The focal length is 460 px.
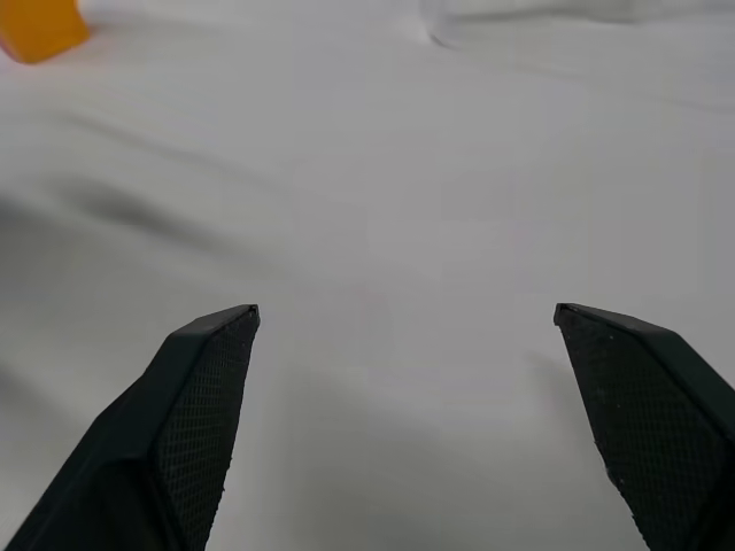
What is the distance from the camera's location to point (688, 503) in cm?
6.2

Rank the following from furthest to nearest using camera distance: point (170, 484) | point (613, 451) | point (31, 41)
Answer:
point (31, 41) → point (613, 451) → point (170, 484)

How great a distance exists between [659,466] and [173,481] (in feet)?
0.234

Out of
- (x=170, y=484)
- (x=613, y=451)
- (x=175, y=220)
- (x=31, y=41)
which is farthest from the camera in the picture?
(x=31, y=41)

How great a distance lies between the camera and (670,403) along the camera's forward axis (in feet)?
0.218

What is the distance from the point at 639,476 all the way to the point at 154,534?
7.4 cm

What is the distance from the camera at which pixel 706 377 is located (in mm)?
66

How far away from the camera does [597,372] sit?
8.6 cm

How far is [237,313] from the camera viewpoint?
9.3 cm

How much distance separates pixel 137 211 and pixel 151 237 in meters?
0.022

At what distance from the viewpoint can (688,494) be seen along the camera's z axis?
0.205 ft

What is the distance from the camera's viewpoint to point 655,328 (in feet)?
0.253

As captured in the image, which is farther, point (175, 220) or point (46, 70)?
point (46, 70)

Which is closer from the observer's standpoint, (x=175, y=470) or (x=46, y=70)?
(x=175, y=470)

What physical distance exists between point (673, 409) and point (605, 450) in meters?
0.021

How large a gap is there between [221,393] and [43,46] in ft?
1.207

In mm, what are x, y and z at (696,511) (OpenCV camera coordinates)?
(46, 32, 61)

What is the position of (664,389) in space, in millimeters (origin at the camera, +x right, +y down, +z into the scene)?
(46, 17, 68)

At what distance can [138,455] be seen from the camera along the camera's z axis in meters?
0.054

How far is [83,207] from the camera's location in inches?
8.51

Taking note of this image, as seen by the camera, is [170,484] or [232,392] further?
[232,392]

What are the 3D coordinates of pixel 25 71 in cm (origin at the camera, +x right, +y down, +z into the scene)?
(-24.0, -14.7, 31.7)
